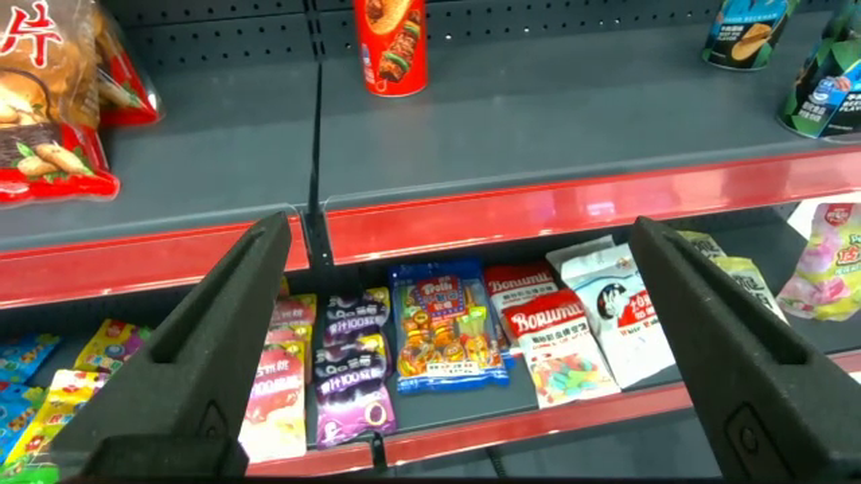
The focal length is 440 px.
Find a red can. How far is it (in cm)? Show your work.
Position in the image: (390, 79)
Opposite edges: (359, 49), (425, 46)
Size in the image = √((425 - 359)² + (49 - 46)²) = 66 px
Physical size ≈ 6.3 cm
Distance = focal length × physical size / size in the image = 440 × 6.3 / 66 = 42.0 cm
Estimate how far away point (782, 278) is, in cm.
77.6
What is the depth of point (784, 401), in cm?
7.8
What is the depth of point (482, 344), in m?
0.67
